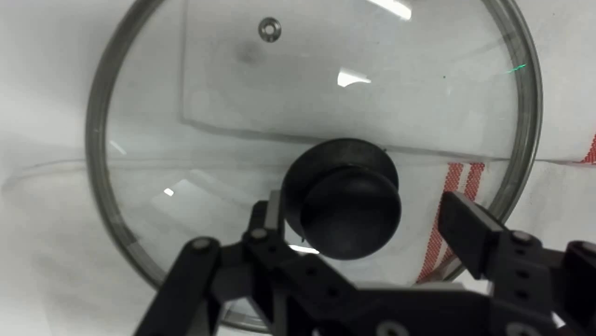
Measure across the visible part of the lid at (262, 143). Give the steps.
Actual size ~ 26.7 cm
Edges: (87, 143), (537, 143)
Size in the image = 537 - 87 = 450 px
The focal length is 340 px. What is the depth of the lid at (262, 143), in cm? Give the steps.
Depth = focal length * actual size / size in the image = 340 * 26.7 / 450 = 20.2 cm
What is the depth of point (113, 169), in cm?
19.6
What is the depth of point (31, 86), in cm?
17.4
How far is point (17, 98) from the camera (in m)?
0.18
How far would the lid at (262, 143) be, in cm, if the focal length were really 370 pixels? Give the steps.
Depth = focal length * actual size / size in the image = 370 * 26.7 / 450 = 22.0 cm
